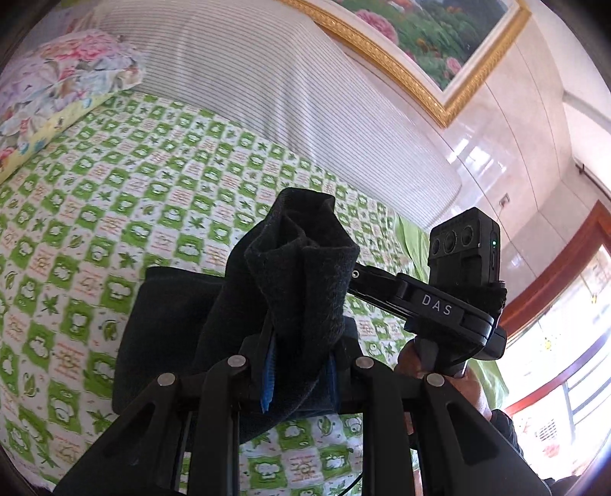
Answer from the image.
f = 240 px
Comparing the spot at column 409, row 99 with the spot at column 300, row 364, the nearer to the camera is the spot at column 300, row 364.
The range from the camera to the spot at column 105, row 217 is 246 mm.
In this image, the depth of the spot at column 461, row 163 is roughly 840 mm.
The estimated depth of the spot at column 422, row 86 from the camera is 658 mm.
